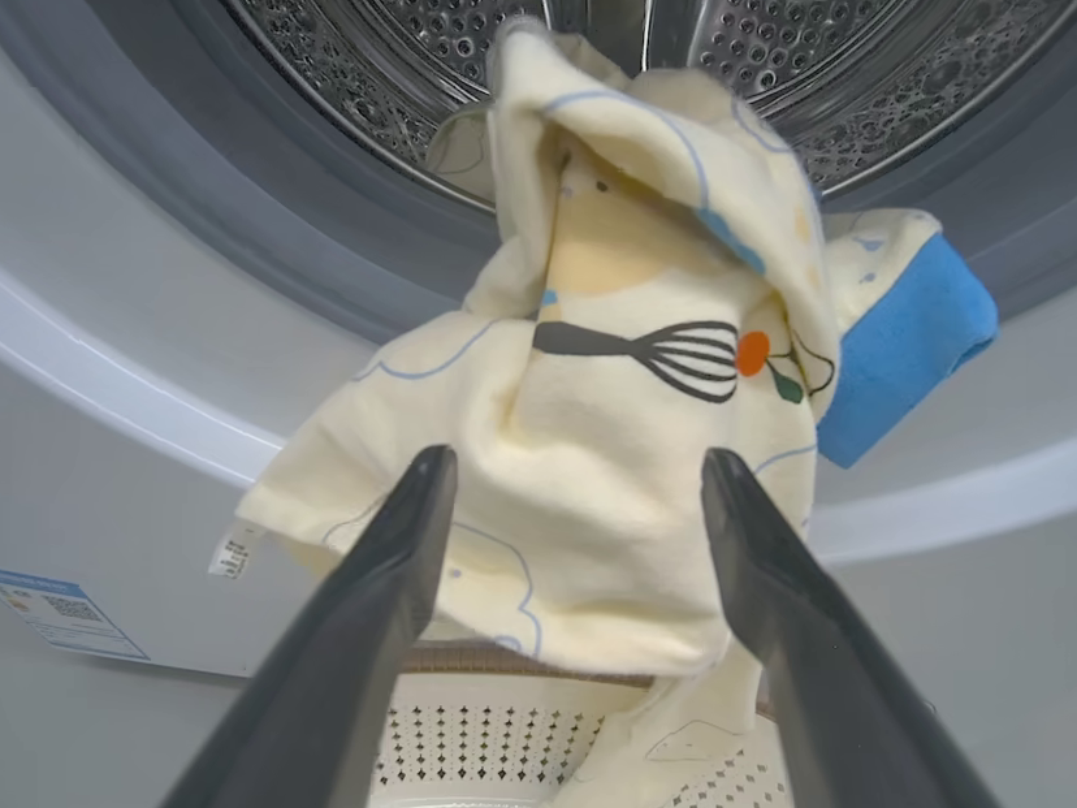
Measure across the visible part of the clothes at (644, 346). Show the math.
Actual span: about 15.3 cm
Endpoints: (463, 635), (778, 134)
Span in the image = sqrt((778 - 463)^2 + (635 - 134)^2) = 592 px
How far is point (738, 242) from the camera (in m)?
0.138
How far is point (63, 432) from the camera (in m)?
0.202
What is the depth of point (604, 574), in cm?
15.6
